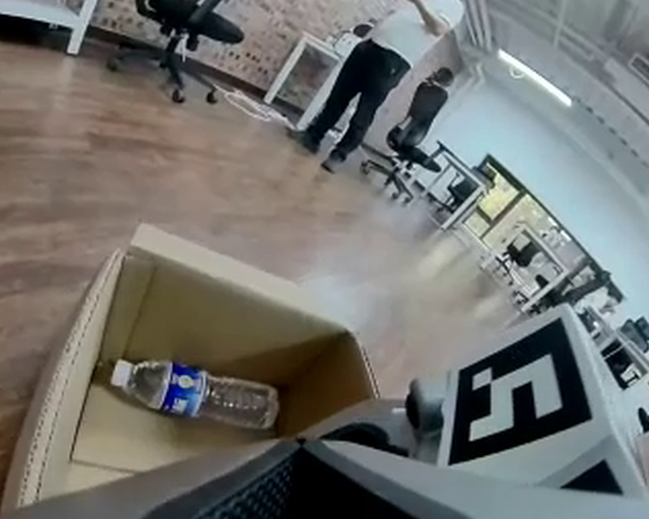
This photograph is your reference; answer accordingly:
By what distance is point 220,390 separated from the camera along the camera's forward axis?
35.8 cm

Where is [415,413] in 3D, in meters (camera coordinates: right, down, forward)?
(0.043, 0.070, 0.131)

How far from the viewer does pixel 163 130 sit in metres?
0.995

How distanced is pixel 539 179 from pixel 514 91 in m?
1.471

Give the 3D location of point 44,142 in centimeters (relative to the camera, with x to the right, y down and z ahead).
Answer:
(-66.1, -30.0, 55.9)

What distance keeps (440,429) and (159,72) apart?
84.70 inches

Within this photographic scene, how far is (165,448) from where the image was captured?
1.001 ft

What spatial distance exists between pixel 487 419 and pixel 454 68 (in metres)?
6.261

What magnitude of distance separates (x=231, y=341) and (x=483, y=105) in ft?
19.033

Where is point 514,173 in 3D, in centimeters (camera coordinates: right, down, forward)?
(315.7, -146.4, 476.9)

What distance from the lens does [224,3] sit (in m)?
1.892

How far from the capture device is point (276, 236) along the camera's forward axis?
2.997 feet

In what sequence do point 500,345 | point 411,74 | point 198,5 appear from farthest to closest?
point 411,74, point 198,5, point 500,345

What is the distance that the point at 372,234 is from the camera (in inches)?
61.72

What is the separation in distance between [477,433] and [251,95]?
304.5cm

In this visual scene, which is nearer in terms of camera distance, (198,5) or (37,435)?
(37,435)

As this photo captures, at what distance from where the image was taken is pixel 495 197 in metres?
5.037

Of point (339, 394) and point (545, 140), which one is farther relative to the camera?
point (545, 140)

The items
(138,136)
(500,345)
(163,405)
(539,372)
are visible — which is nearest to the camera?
(539,372)

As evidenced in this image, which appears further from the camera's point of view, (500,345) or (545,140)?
(545,140)

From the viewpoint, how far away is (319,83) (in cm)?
320.6

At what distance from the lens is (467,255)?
11.280 ft

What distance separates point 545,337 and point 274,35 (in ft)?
10.084
